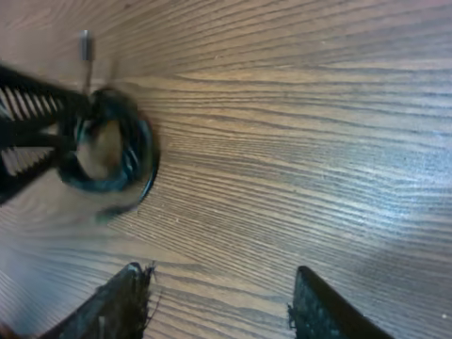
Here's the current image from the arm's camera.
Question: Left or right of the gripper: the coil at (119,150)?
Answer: Looks like left.

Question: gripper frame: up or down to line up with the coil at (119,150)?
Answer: Shift down.

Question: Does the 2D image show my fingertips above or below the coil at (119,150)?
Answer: The fingertips appear below the coil at (119,150) in the 2D image.

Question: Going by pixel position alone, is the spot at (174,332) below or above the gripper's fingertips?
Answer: The spot at (174,332) appears below the gripper's fingertips in the camera image.

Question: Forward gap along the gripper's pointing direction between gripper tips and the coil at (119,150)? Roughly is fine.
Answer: 23 cm ahead.

